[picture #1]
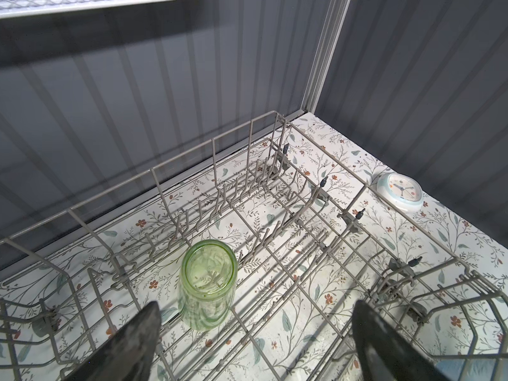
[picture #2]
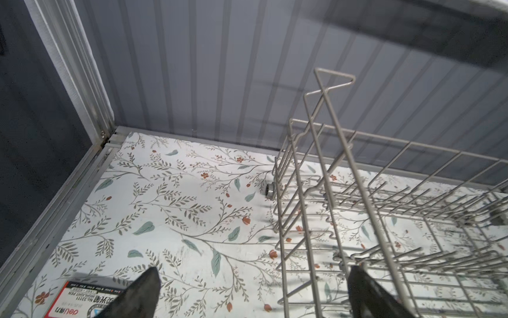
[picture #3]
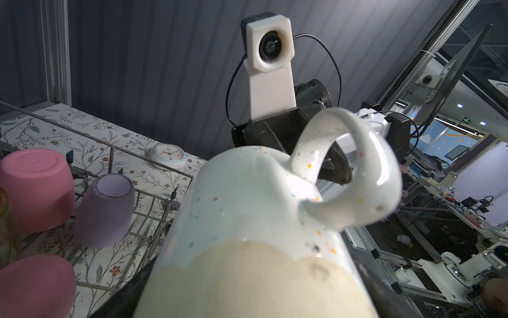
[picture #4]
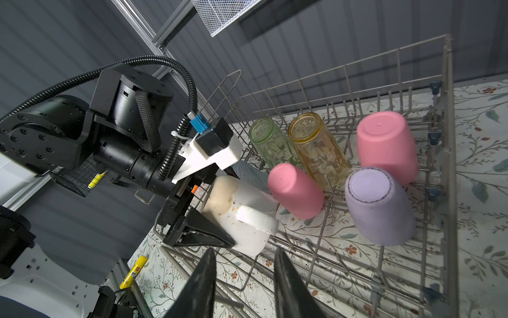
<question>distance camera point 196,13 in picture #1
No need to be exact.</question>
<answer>14 inches.</answer>
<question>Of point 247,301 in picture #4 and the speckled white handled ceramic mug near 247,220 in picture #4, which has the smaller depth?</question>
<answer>The speckled white handled ceramic mug near 247,220 in picture #4.</answer>
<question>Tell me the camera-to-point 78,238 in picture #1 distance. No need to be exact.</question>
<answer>17 inches.</answer>
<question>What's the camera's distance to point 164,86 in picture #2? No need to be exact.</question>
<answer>17 inches.</answer>
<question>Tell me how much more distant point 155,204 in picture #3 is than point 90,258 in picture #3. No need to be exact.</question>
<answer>5 inches.</answer>
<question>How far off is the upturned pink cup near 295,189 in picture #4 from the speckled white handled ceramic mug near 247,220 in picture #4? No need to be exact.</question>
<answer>5 inches.</answer>
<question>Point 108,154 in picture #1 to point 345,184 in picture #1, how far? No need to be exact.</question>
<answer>21 inches.</answer>
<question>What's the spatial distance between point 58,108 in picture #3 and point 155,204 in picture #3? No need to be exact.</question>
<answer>17 inches.</answer>
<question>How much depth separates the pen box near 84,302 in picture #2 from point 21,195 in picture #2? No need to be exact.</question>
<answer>3 inches.</answer>
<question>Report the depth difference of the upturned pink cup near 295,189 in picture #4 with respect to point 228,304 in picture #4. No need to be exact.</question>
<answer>3 inches.</answer>
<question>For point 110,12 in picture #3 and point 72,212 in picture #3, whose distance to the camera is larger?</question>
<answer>Point 110,12 in picture #3.</answer>
